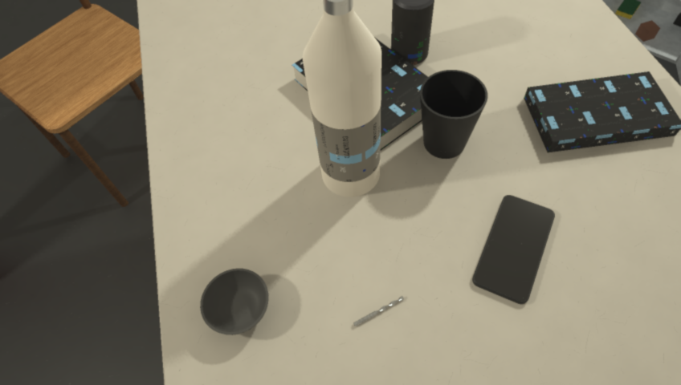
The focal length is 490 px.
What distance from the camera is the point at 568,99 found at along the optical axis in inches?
29.75

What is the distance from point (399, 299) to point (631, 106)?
0.468 metres

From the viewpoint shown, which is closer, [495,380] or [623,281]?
[495,380]

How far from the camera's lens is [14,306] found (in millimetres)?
1622

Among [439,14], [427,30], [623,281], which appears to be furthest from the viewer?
[439,14]

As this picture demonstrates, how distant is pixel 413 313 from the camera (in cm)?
61.9

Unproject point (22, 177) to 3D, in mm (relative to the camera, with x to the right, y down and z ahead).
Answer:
(-1241, -58, 1909)

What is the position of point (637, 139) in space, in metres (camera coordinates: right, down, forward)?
(0.445, -0.080, 0.733)

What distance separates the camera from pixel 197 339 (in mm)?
618

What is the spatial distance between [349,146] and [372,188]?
12.3 cm

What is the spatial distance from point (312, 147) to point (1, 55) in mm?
2261

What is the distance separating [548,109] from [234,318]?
552mm

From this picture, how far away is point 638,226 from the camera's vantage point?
0.664 meters

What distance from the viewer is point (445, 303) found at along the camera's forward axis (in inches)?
24.53

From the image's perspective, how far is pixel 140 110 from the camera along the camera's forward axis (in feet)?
6.768

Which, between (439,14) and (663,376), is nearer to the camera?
(663,376)

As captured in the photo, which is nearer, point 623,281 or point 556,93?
point 623,281

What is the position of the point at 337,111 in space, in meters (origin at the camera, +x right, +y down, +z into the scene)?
(-0.003, -0.093, 0.560)

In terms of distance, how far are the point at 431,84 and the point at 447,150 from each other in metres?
0.098

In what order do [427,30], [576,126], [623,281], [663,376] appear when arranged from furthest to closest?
[427,30] > [576,126] > [623,281] > [663,376]

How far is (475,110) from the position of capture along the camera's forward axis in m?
0.702

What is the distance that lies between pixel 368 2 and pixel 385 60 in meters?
0.203

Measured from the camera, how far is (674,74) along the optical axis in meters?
1.985
